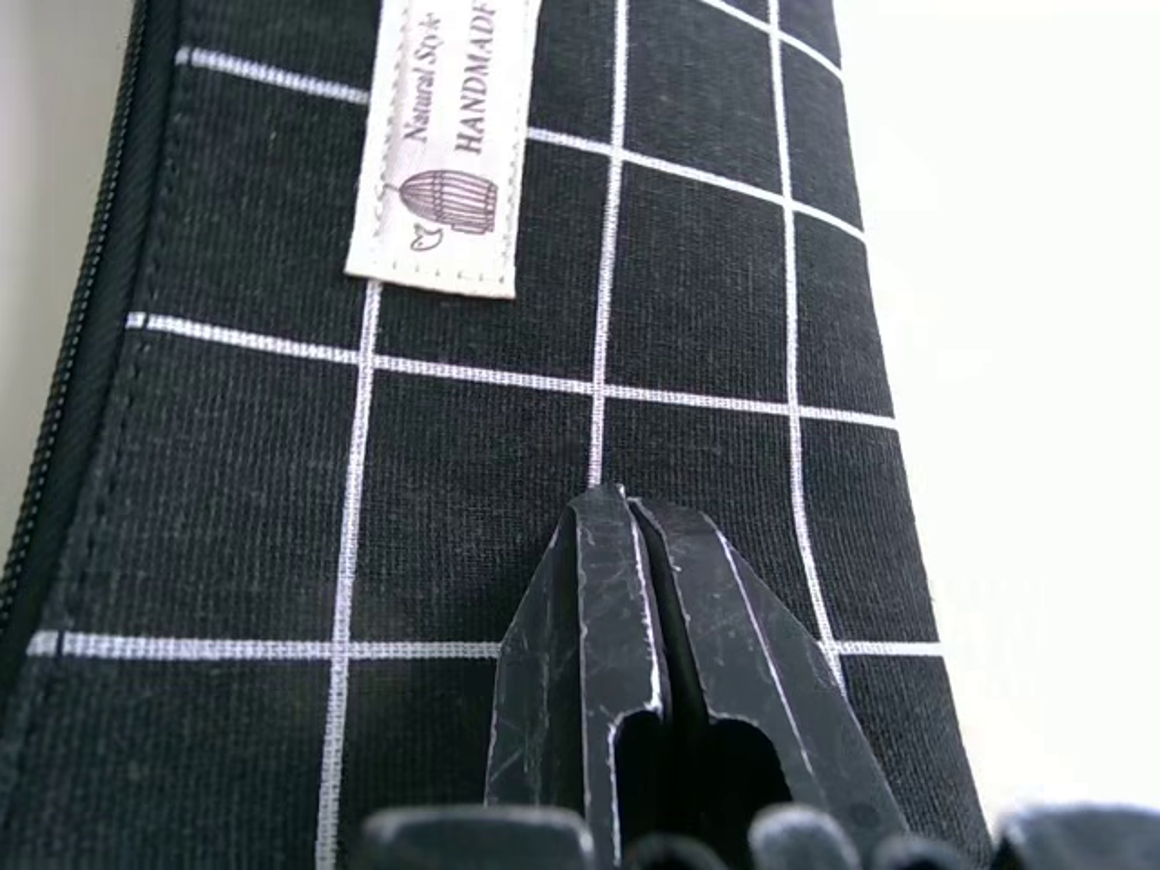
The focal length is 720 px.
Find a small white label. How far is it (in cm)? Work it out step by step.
Location: (446, 135)
Endpoints: (366, 136), (523, 150)
Apparent span = √((523 - 366)² + (150 - 136)²) = 158 px
Real span ≈ 2.3 cm
Distance = focal length × real span / apparent span = 720 × 2.3 / 158 = 10.5 cm
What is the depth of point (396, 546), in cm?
8.9
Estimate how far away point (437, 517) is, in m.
0.093
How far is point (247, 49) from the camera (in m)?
0.098
